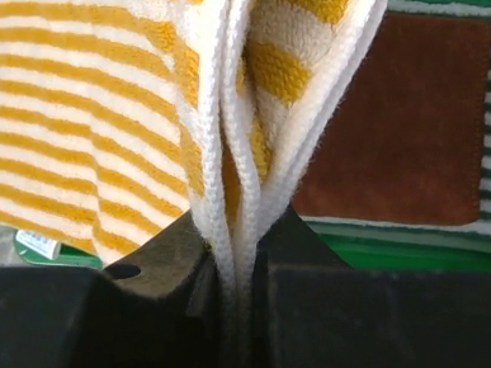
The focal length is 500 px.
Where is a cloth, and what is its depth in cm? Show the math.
Position in the image: (399, 155)
Opposite edges: (385, 220), (401, 12)
Apparent size = √((401 - 385)² + (220 - 12)²) = 209 px
Physical size ≈ 14.9 cm
Depth = focal length × physical size / apparent size = 500 × 14.9 / 209 = 35.6 cm
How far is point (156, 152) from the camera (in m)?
0.17
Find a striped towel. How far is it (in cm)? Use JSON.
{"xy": [142, 124], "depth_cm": 17.5}
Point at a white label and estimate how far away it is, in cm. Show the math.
Position in the image: (46, 251)
Opposite edges: (17, 232), (59, 253)
Apparent size = √((59 - 17)² + (253 - 232)²) = 47 px
Physical size ≈ 3.3 cm
Depth = focal length × physical size / apparent size = 500 × 3.3 / 47 = 35.1 cm
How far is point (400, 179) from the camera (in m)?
0.35
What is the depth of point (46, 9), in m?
0.24
